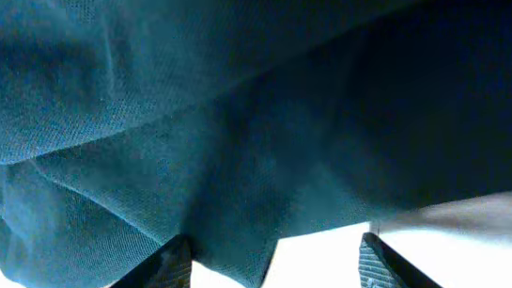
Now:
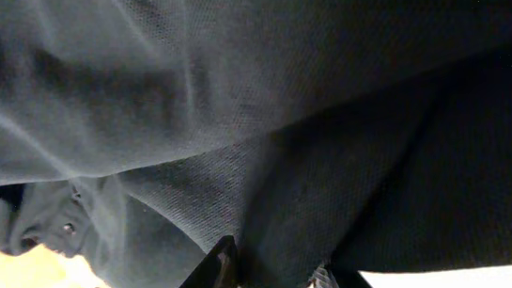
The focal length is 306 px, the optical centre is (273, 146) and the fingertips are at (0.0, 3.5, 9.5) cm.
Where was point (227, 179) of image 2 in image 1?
[160, 158]
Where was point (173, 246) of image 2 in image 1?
[108, 232]
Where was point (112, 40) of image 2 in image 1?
[13, 4]
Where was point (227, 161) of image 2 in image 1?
[158, 138]
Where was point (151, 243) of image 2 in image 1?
[83, 232]
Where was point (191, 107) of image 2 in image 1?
[112, 78]
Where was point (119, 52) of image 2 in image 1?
[24, 19]
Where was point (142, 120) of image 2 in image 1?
[57, 96]
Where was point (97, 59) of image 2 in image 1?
out of view
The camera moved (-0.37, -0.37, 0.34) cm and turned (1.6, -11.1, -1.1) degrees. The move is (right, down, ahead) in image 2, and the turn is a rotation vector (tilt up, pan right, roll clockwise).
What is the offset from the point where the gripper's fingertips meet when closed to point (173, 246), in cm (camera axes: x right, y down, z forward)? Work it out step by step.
Same point in image 1: (108, 232)
Lens distortion: small, but the shift is too small to rely on once the turn is undone
Depth ≈ 13.3 cm
Right of the camera = (x - centre x) * depth / focal length = (173 - 273) * 13.3 / 306 = -4.3 cm
Down from the camera = (y - centre y) * depth / focal length = (246 - 146) * 13.3 / 306 = 4.3 cm
From the fingertips = (right, down, depth) - fingertips = (-4.3, 4.3, 13.3) - (0.0, 3.5, 9.5) = (-4.3, 0.8, 3.8) cm
Would closing now pinch that exact spot? no
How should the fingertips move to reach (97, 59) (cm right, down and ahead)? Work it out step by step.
Same point in image 1: out of view, so can't triangulate
Depth ≈ 10.8 cm
Right of the camera = (x - centre x) * depth / focal length = (97 - 273) * 10.8 / 306 = -6.2 cm
Down from the camera = (y - centre y) * depth / focal length = (59 - 146) * 10.8 / 306 = -3.1 cm
From the fingertips = (right, down, depth) - fingertips = (-6.2, -3.1, 10.8) - (0.0, 3.5, 9.5) = (-6.2, -6.6, 1.3) cm
Would closing now pinch that exact spot? no
